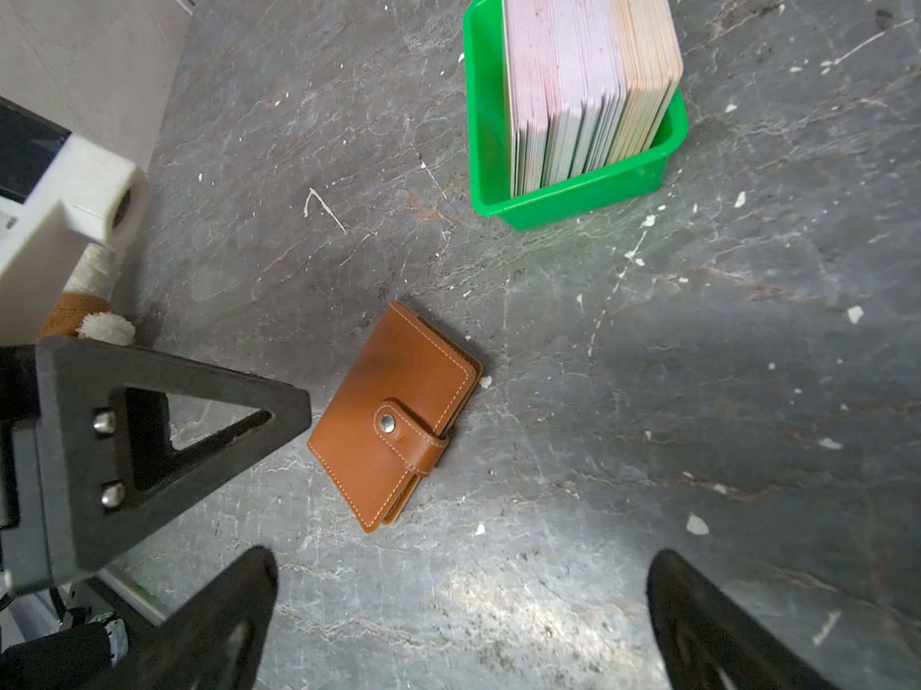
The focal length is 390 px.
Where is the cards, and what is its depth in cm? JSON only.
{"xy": [586, 90], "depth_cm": 16.2}
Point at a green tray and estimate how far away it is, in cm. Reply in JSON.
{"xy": [592, 196], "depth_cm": 18.9}
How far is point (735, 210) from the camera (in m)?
0.174
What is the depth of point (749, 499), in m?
0.152
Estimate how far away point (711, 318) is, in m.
0.170
